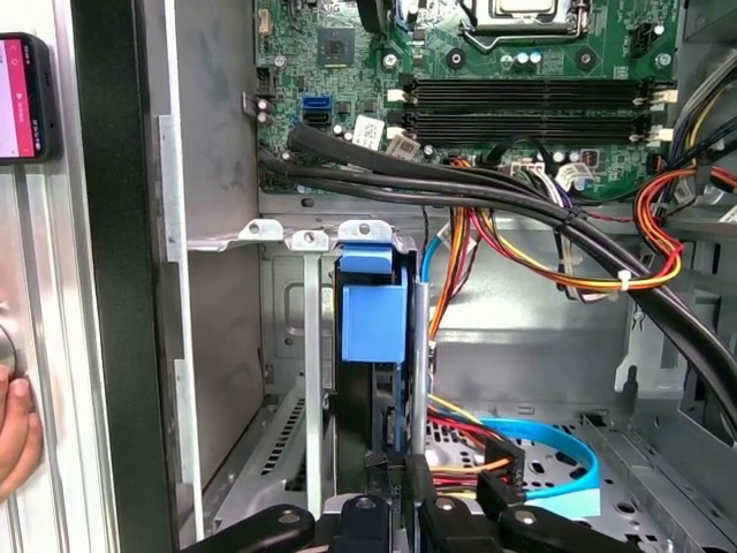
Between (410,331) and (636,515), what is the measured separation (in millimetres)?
155

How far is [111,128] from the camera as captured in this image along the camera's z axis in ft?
0.428

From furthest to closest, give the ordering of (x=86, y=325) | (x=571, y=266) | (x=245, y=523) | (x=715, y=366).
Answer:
1. (x=86, y=325)
2. (x=571, y=266)
3. (x=715, y=366)
4. (x=245, y=523)

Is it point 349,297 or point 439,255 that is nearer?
point 349,297

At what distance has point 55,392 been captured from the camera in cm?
33.8

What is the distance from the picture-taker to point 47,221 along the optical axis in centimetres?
31.7

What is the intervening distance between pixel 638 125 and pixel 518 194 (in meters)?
0.104

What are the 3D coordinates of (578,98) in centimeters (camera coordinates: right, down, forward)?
(12.2, -10.7, 26.2)

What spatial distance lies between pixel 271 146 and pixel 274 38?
6.3 cm

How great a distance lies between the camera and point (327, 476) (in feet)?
0.555

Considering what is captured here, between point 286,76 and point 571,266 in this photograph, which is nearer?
point 571,266

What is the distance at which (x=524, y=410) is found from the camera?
315 mm

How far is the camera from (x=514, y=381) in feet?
1.029

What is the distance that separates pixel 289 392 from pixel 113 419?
0.172 meters

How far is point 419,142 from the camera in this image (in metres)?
0.270

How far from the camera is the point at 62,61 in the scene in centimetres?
29.8

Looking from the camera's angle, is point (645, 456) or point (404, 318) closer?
point (404, 318)

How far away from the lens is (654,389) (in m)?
0.249

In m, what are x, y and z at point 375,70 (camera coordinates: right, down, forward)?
(0.004, -0.126, 0.271)

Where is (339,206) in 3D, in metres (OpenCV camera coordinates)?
(-0.019, -0.049, 0.296)

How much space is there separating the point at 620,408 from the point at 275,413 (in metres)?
0.234

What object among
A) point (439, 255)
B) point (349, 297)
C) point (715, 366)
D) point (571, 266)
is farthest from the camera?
point (439, 255)

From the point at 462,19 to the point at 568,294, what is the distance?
0.556 feet
